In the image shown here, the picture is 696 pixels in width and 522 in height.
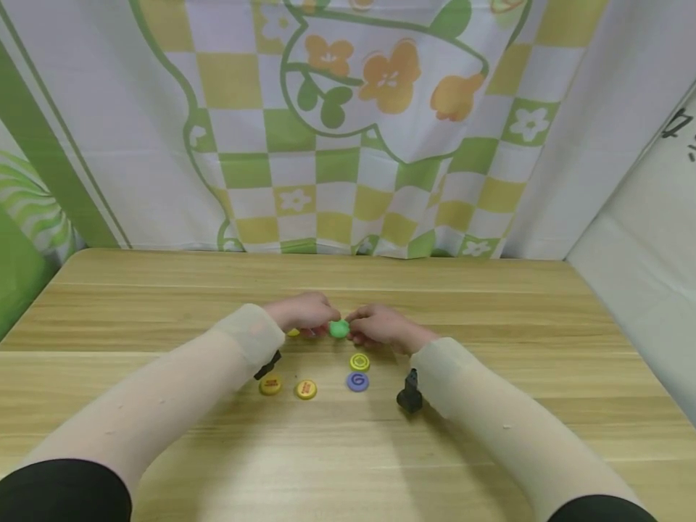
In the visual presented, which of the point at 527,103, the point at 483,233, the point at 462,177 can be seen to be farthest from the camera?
the point at 483,233

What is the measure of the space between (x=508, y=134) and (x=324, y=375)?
49.3 cm

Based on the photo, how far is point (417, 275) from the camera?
0.693 meters

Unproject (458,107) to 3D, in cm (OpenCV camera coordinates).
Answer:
(14.7, -22.6, 46.4)

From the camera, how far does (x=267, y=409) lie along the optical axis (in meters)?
0.478

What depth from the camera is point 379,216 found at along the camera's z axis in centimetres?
65.5

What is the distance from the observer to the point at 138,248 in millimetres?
696

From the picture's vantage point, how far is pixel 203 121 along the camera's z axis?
0.489m

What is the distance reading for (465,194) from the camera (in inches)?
24.86

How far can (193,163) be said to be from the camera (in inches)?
21.58

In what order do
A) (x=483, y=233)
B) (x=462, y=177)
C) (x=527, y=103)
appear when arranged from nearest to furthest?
(x=527, y=103) < (x=462, y=177) < (x=483, y=233)

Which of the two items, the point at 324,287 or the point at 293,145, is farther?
the point at 324,287

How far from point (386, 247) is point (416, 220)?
4.22 inches

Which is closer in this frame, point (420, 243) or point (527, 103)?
point (527, 103)

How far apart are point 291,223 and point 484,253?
0.404 m

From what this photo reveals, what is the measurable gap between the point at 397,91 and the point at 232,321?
0.404m

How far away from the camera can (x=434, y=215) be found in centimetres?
68.8

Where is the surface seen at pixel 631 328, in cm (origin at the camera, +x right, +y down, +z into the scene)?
(49.7, 13.1, 60.6)

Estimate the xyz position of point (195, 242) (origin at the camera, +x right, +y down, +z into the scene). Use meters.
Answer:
(-0.303, -0.042, 0.699)

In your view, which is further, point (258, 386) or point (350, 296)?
point (350, 296)

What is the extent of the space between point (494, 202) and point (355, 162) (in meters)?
0.264

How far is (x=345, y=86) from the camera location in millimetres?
472

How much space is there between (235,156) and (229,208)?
113 mm
